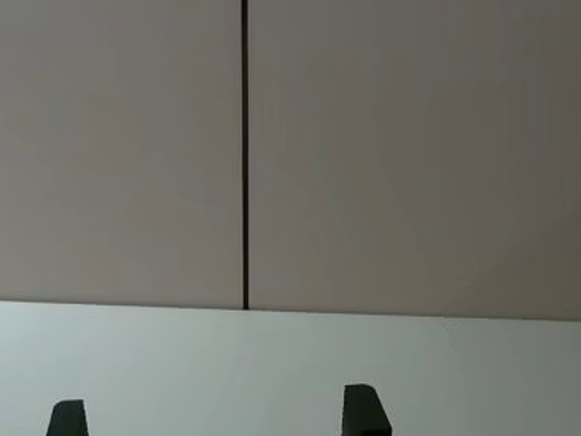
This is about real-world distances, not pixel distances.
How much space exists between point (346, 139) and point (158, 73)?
0.133m

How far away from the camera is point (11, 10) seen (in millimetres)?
387

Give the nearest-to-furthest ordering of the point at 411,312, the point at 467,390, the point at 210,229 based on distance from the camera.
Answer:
the point at 467,390
the point at 210,229
the point at 411,312

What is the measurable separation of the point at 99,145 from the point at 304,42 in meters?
0.159

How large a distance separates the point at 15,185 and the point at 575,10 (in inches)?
15.22

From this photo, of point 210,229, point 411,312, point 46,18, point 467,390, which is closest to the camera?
point 46,18

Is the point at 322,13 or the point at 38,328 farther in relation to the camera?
the point at 38,328

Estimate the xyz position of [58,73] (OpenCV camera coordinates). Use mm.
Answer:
(-157, -98, 409)

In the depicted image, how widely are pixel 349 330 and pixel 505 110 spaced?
18.9 centimetres

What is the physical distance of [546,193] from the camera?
1.484 ft

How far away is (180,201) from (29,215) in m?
0.120

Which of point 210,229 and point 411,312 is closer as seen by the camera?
point 210,229

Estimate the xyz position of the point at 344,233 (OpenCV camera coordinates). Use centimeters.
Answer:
(3.8, 1.1, 47.0)

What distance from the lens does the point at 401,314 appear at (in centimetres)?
50.5

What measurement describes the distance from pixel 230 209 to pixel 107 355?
0.459ft

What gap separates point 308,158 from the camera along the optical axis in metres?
0.441

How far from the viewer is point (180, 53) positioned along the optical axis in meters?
0.405

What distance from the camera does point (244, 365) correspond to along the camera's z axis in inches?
17.49

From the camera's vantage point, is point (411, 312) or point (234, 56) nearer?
point (234, 56)

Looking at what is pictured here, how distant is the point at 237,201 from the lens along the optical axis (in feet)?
1.500

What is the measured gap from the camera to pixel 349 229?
0.468 meters

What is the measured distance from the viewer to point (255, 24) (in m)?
0.397

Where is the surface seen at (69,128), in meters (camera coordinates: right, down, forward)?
(-0.156, -0.064, 0.427)
